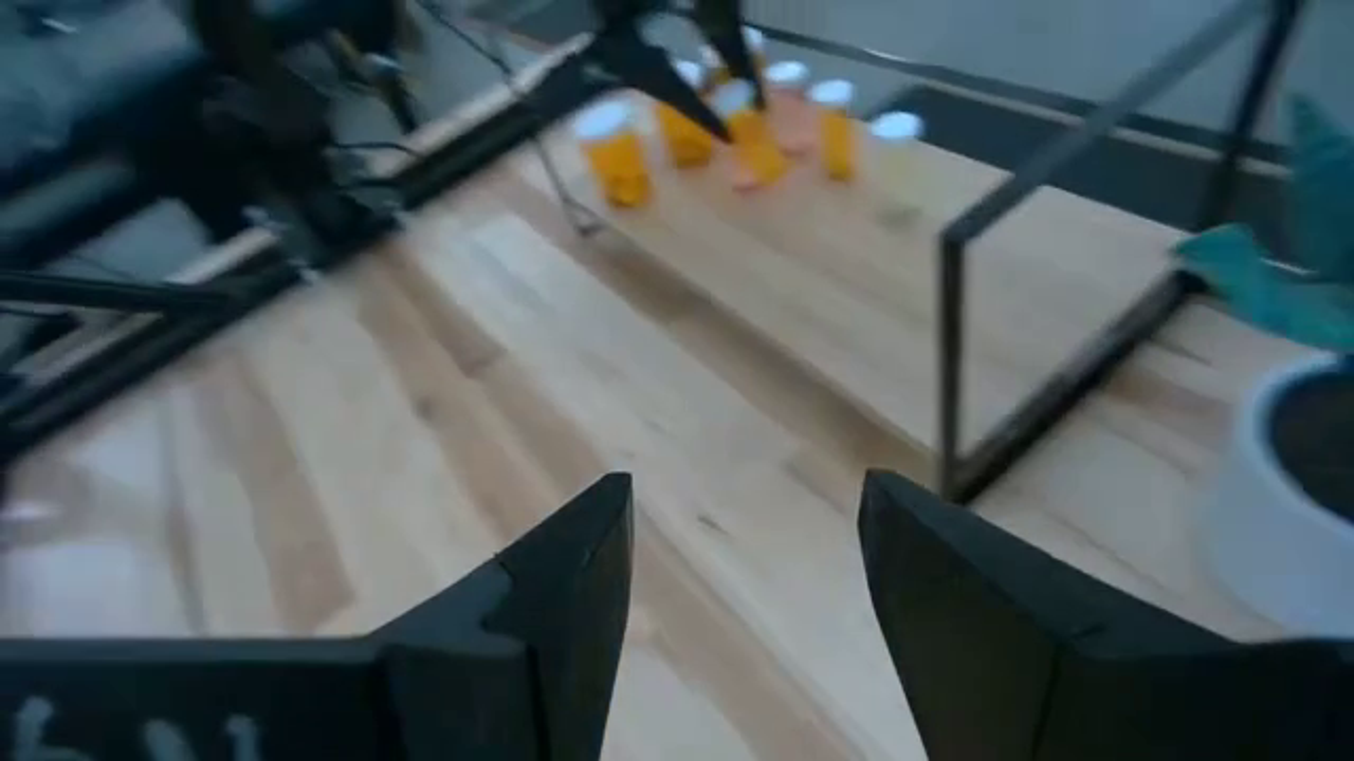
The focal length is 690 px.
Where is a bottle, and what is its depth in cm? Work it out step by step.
Location: (604, 125)
Edge pixels: (597, 103), (626, 205)
Apparent size = √((626 - 597)² + (205 - 103)²) = 106 px
True size ≈ 7.7 cm
Distance from the camera = focal length · true size / apparent size = 690 · 7.7 / 106 = 50.1 cm
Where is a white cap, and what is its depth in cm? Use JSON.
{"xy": [900, 127], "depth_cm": 40.3}
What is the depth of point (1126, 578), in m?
0.31
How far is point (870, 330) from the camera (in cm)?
39.1
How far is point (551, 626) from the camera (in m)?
0.07
